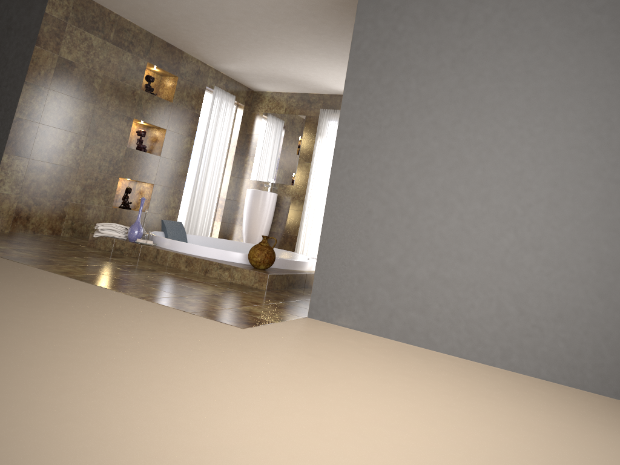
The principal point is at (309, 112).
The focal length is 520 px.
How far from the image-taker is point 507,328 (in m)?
2.71

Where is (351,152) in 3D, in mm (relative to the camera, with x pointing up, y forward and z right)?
(-261, 3348, 265)

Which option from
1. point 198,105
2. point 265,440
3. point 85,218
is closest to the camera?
point 265,440

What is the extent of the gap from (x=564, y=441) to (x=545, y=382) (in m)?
0.90

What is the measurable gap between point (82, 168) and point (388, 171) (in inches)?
151

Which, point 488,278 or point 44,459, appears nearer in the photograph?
point 44,459

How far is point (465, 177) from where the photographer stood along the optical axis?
118 inches

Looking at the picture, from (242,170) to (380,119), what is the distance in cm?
523

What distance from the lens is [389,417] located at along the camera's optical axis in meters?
1.66

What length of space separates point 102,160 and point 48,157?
0.68 metres

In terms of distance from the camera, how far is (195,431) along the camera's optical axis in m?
1.32

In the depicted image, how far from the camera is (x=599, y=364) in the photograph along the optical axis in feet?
8.21

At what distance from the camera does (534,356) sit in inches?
103

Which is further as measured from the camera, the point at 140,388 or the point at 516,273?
the point at 516,273

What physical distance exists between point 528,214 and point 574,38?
3.35 feet

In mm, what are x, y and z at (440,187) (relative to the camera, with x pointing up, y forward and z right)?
(-438, 3048, 760)

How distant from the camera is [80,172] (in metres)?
5.65

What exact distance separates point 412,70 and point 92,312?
2.22 m

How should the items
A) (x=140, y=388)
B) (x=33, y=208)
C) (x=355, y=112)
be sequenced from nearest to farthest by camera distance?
(x=140, y=388) → (x=355, y=112) → (x=33, y=208)

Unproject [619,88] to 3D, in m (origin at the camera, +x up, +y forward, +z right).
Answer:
(0.13, 2.78, 1.64)

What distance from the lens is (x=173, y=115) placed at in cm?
688

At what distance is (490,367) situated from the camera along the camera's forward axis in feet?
8.71

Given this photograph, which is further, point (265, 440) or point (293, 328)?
point (293, 328)
